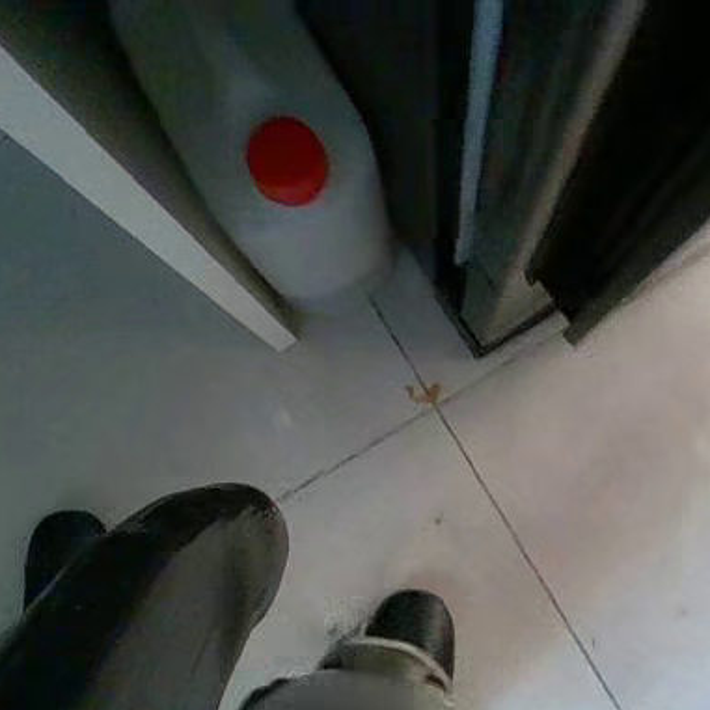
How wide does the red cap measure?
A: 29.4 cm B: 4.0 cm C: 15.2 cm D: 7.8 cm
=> B
